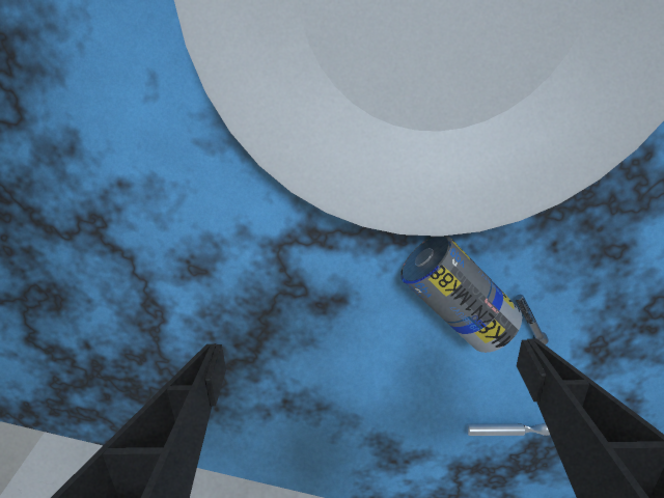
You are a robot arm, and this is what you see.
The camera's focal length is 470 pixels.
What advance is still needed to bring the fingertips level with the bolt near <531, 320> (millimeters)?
96 millimeters in the pointing direction.

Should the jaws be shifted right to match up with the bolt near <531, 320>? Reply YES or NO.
YES

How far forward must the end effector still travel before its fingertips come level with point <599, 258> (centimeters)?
10.3 centimeters.

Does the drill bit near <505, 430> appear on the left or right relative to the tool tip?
Looks like right.

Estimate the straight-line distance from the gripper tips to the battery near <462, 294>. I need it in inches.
3.6 inches, roughly.

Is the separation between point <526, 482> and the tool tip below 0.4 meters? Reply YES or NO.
YES

